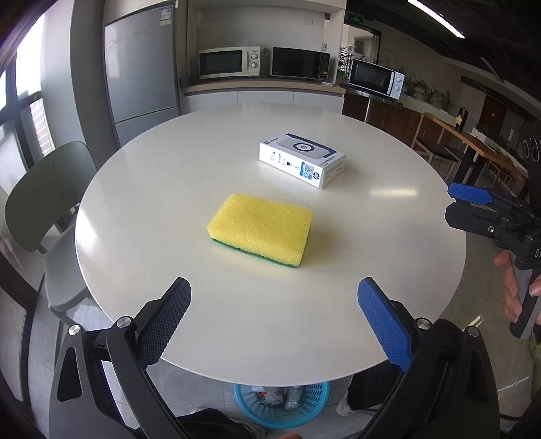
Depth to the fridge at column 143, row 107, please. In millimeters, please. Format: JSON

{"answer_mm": 1019}

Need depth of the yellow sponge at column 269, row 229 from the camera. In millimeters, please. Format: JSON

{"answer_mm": 186}

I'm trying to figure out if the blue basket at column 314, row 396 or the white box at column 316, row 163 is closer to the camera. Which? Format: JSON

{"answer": "white box"}

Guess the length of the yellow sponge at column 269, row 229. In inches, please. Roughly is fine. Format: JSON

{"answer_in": 4}

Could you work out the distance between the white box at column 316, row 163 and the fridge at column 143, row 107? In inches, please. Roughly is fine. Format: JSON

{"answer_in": 54}

